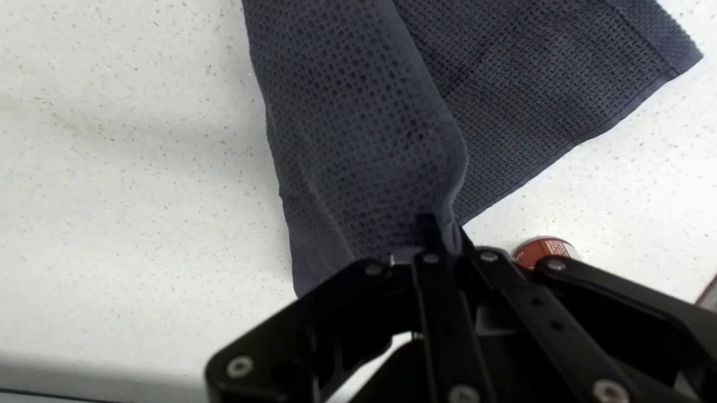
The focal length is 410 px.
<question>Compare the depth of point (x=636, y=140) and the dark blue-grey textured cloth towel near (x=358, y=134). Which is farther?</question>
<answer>Point (x=636, y=140).</answer>
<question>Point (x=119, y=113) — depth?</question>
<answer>Around 31.7 centimeters.</answer>
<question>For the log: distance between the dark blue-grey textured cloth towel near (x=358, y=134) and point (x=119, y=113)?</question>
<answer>Around 23.4 centimeters.</answer>
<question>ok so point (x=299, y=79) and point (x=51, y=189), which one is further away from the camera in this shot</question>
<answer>Point (x=51, y=189).</answer>
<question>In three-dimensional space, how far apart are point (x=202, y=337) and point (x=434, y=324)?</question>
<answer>Around 43.6 centimeters.</answer>
